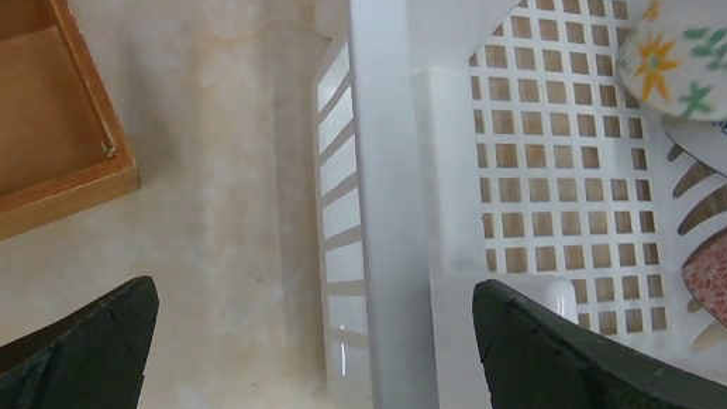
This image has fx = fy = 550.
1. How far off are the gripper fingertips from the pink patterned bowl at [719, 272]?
0.264 meters
